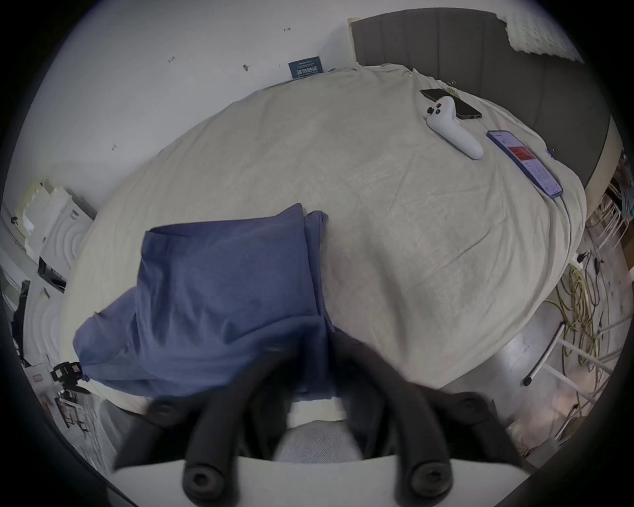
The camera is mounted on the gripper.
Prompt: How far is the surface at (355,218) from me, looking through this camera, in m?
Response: The distance from the camera to the surface at (355,218) is 0.170 m.

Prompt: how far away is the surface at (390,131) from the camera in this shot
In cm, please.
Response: Measured from the camera, the surface at (390,131) is 22.8 cm away.

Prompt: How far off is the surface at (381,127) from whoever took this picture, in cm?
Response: The camera is separated from the surface at (381,127) by 23.7 cm.

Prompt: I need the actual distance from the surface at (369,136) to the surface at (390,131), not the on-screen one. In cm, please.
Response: Measured point to point, the surface at (369,136) and the surface at (390,131) are 3.6 cm apart.

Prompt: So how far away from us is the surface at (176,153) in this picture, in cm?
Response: The depth of the surface at (176,153) is 46.1 cm.

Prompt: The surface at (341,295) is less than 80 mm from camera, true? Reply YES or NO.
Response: NO

